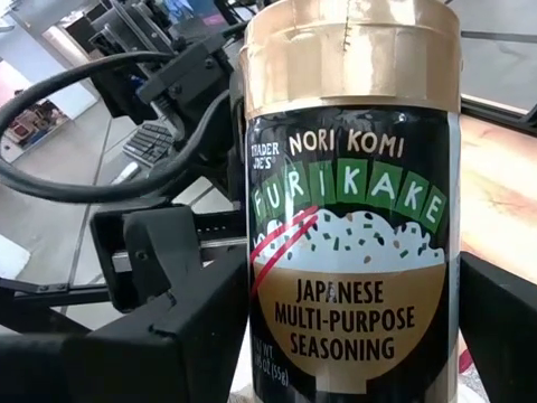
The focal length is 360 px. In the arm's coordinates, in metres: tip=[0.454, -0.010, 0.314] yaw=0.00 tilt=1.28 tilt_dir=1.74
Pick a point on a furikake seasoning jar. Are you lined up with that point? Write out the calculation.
Furikake seasoning jar: at (350, 213)
Spot straight below the gripper: (354, 265)
Error right in the image ≈ 0.014 m
Error up in the image ≈ -0.015 m (as if seen from straight overhead; perspective puts the point's pixel above the landing spot)
Image right, in the arm's axes = (cos(yaw), sin(yaw)) = (cos(0.00), sin(0.00)) = (1.000, 0.000)
Image up, in the arm's axes = (-sin(yaw), cos(yaw)) = (0.000, 1.000)
Move = error right × image right + error up × image up = 0.014 × (1.000, 0.000) + (-0.015) × (0.000, 1.000) = (0.014, -0.015) m
Goal = tip + move = (0.454, -0.010) + (0.014, -0.015) = (0.468, -0.025) m
Length of the move = √(0.014² + (-0.015)²) = 0.021 m
Lined up (within 0.02 m)? 0.021 ≥ 0.02, so no
